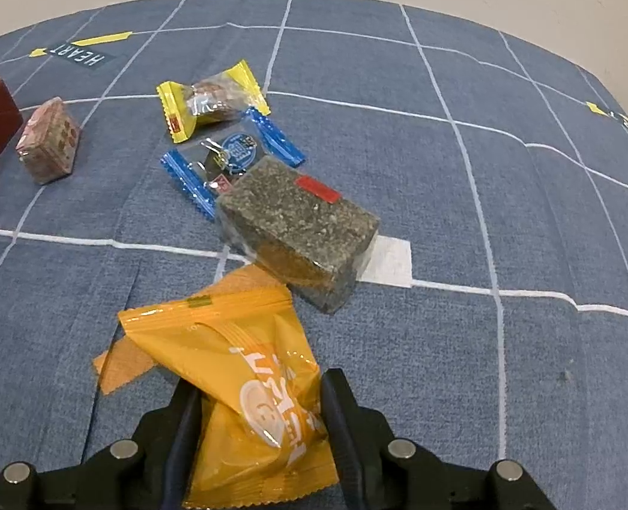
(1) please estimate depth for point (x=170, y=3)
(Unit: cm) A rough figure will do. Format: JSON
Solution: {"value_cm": 34}
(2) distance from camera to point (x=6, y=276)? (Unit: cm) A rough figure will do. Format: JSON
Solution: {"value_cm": 14}
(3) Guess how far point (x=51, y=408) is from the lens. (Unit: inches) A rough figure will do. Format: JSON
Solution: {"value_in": 4}
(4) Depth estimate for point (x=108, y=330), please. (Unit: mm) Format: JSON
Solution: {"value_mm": 132}
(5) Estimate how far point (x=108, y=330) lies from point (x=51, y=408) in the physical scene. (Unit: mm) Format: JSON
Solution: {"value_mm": 42}
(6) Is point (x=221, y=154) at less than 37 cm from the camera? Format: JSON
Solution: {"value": true}
